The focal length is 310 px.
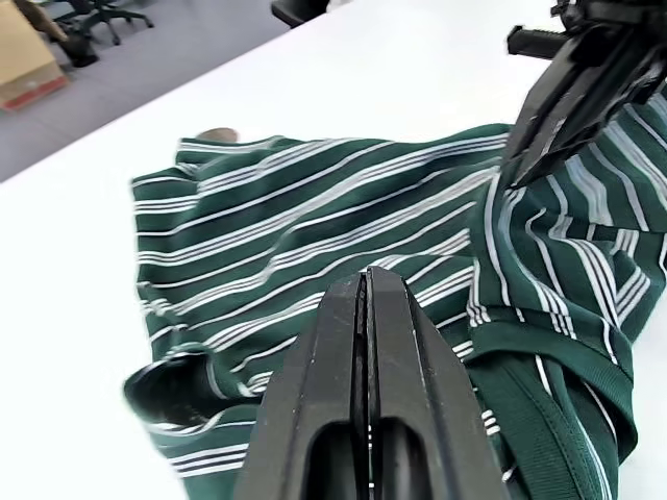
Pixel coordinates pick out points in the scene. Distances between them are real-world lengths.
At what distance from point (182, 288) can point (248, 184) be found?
95 millimetres

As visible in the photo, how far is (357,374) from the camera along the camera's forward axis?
0.061m

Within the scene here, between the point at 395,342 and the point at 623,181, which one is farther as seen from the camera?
the point at 623,181

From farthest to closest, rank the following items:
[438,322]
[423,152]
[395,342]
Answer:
[423,152]
[438,322]
[395,342]

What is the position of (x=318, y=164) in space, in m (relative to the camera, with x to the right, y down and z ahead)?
(-0.021, -0.085, 0.258)

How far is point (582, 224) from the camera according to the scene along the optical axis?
209 millimetres

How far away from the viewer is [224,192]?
254 millimetres

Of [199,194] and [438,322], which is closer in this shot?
[438,322]

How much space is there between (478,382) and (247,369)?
0.129 metres

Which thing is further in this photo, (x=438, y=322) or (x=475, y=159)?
(x=475, y=159)

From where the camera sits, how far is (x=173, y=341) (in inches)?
7.80

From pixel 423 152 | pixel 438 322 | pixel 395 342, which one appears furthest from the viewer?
pixel 423 152

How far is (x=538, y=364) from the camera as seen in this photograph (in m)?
0.159

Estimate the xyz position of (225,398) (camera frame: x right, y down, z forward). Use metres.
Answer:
(-0.065, 0.072, 0.173)

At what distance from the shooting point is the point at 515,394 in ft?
0.506

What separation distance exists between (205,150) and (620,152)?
0.331 meters

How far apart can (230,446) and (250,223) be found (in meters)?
0.155

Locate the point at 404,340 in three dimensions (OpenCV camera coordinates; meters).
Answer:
(0.012, 0.015, 0.064)

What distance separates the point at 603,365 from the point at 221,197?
0.268m

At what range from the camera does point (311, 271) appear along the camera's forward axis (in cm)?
21.1

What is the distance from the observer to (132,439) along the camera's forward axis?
185mm

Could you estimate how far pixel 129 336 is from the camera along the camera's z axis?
0.221 meters

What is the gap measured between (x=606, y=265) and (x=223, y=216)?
258 millimetres
